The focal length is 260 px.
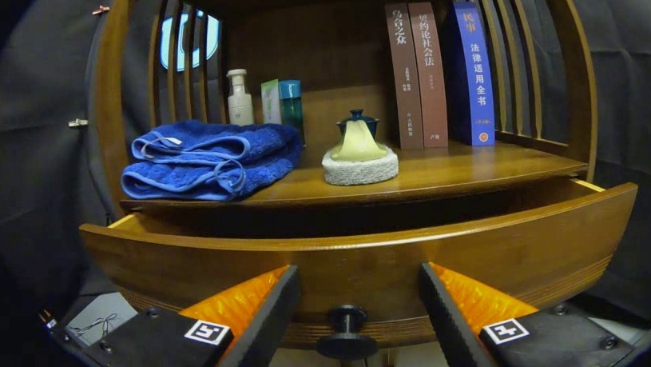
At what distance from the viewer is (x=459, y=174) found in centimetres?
22.9

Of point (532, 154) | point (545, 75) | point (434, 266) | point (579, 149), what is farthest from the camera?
point (545, 75)

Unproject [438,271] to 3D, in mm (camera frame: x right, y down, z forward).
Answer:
(59, 56, 126)

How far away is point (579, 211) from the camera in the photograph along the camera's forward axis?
0.396 feet

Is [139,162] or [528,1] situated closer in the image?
[139,162]

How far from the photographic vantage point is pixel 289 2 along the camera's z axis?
46.5cm

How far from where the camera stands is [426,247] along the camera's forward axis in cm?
13.7

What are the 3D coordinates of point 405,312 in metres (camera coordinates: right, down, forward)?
(0.050, 0.101, 0.151)

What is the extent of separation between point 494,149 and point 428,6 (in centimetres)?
28.0

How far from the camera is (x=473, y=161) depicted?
0.267 m

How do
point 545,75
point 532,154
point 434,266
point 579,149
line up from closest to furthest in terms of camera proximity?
point 434,266 → point 579,149 → point 532,154 → point 545,75

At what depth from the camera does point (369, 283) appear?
0.147m

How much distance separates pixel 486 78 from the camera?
310 mm

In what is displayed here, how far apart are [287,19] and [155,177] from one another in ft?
1.687

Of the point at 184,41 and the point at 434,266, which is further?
the point at 184,41

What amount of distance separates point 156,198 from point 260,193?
0.390ft

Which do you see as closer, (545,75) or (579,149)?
(579,149)

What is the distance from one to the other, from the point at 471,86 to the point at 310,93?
0.347 meters

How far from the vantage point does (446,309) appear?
89 millimetres

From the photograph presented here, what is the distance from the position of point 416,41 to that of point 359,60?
205 millimetres

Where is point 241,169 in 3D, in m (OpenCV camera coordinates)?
(-0.078, -0.013, 0.233)

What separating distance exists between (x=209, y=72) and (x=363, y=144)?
0.500m

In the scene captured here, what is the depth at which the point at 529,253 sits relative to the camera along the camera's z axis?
0.433 feet
